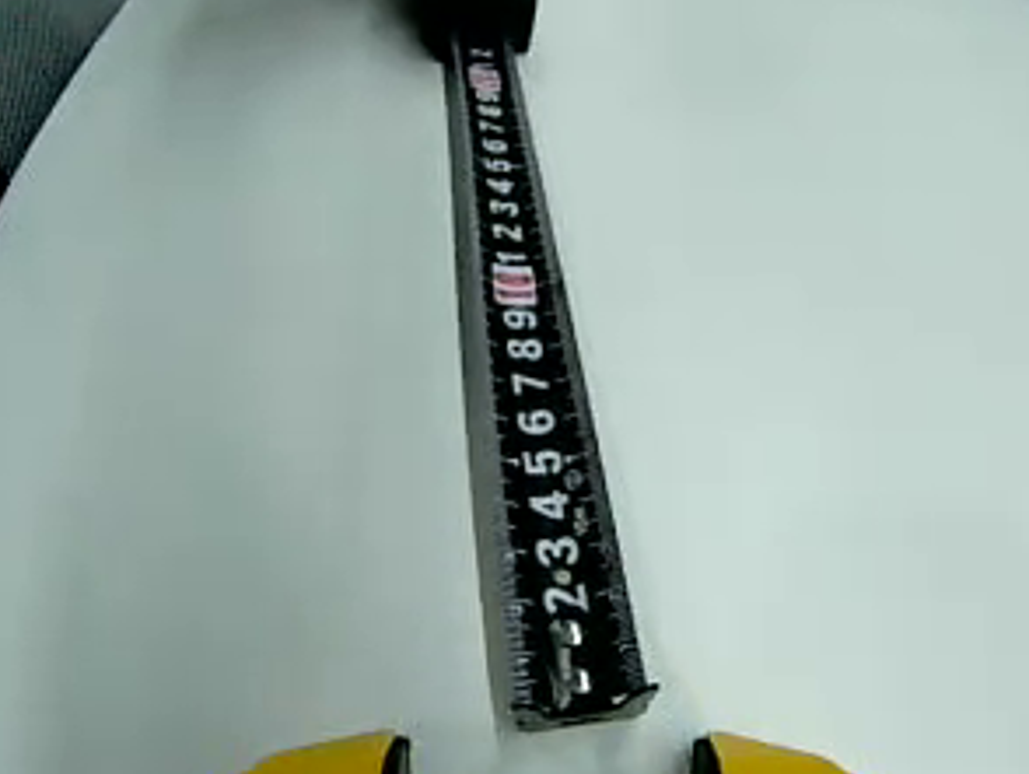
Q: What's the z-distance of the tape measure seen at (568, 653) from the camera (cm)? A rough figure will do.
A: approximately 13 cm
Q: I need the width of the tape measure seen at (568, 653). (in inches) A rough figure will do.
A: approximately 1 in
